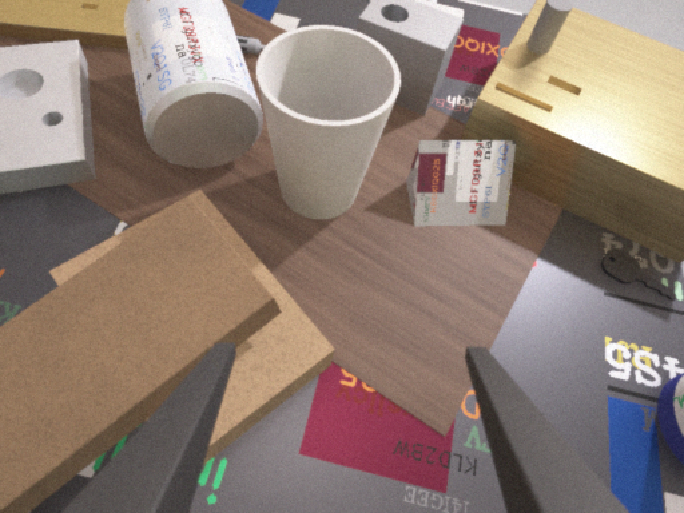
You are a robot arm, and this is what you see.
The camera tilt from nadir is 30 degrees.
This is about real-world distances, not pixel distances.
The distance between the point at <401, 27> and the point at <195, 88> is 15.5 cm.
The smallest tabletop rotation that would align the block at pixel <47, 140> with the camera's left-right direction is 74 degrees.
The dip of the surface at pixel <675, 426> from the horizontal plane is 89 degrees.
